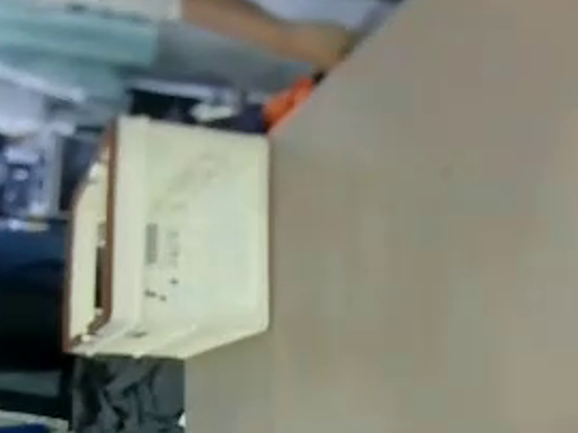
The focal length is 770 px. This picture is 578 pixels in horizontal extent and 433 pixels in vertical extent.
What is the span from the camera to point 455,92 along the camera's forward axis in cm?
62.0

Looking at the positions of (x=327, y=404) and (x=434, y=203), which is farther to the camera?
(x=327, y=404)

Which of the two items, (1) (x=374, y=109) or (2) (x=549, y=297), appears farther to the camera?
(1) (x=374, y=109)

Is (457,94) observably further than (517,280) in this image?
Yes

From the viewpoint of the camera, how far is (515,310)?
52.5 centimetres

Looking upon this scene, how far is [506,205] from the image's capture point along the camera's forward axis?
54.7cm

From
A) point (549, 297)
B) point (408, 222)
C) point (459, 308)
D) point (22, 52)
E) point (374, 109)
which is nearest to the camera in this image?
point (549, 297)

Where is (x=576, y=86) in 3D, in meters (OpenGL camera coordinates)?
(0.189, 0.088, -0.485)

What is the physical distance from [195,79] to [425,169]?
4.444 feet

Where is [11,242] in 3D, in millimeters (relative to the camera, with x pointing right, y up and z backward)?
(-738, -60, -1982)

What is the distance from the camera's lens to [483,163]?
0.576 meters

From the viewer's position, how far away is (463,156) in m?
0.603

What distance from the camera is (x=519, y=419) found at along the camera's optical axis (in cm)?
50.6

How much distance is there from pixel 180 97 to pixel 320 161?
1267 millimetres

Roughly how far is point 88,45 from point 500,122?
1318mm

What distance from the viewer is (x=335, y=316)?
0.782 meters

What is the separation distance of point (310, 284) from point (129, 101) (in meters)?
1.323

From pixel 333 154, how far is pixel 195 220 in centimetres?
20.1

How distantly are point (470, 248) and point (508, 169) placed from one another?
7.0 cm

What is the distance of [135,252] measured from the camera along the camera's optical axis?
34.52 inches

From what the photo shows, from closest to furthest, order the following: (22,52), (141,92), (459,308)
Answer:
(459,308)
(22,52)
(141,92)

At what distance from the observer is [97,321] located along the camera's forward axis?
89.9cm

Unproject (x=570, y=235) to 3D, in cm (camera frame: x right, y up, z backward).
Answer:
(18.2, -1.0, -48.0)
